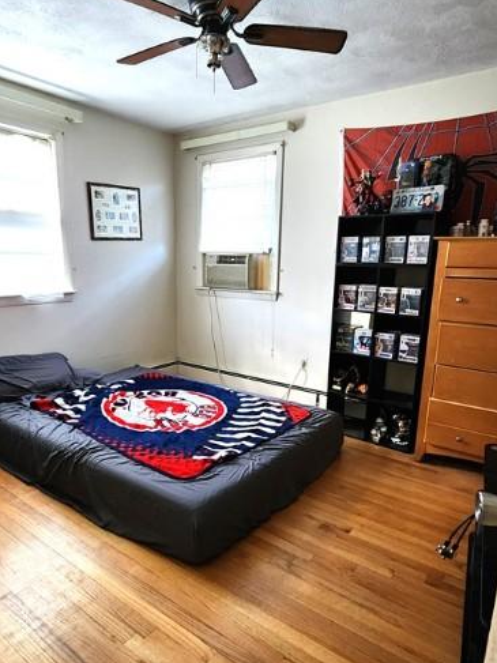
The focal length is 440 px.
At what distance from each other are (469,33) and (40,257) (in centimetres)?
319

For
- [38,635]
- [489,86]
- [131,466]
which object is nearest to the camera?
[38,635]

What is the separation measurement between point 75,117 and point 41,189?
64cm

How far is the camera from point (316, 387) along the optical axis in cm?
395

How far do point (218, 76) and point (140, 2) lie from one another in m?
1.39

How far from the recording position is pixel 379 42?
106 inches

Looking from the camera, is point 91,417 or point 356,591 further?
point 91,417

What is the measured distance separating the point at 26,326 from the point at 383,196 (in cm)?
297

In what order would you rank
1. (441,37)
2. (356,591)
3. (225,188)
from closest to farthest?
(356,591), (441,37), (225,188)

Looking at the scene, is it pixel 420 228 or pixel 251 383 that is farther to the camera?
pixel 251 383

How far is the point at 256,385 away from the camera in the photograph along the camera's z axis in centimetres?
432

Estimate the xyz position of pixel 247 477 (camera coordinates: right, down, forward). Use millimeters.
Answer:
(-13, 736, 2138)

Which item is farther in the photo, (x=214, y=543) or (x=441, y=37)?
(x=441, y=37)

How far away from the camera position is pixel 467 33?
8.49 feet

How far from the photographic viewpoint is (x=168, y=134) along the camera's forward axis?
14.8 feet

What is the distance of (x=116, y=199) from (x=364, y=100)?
222 cm

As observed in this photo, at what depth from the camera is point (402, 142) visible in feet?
11.1

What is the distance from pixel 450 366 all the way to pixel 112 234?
3018 millimetres

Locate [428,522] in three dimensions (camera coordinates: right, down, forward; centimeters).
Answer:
(95, 103, 235)

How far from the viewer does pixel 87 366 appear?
3.95 m

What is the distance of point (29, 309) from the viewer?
136 inches

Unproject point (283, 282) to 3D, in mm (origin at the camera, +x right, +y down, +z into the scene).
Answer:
(304, -426, 4041)

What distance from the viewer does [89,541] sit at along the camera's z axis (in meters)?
2.03
